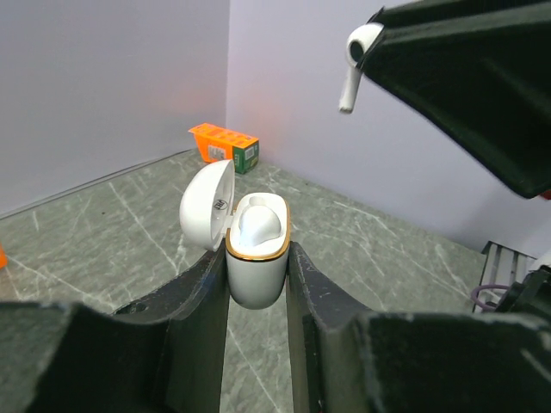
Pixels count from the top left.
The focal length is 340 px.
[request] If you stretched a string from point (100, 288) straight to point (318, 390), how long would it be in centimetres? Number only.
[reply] 49.6
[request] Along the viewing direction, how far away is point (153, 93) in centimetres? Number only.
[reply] 74.9
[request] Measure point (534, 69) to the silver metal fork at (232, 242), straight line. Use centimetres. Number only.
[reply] no silver metal fork visible
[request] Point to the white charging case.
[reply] (255, 273)
